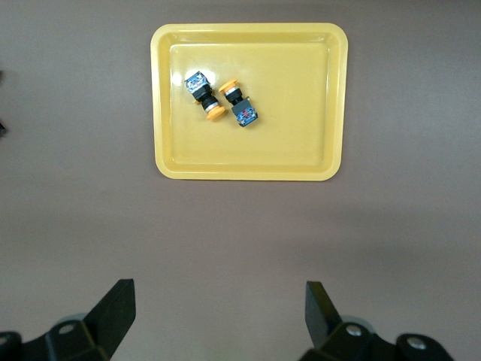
**Guess how far the yellow tray is from the lens. I need it in centimetres. Roughly is fine. Answer in a sentence.**
The yellow tray sits about 52 cm away.

**Tell me the width of the yellow tray in the real world. I need it in centimetres. Roughly is fine. Answer in a sentence.**
I'd say 33 cm.

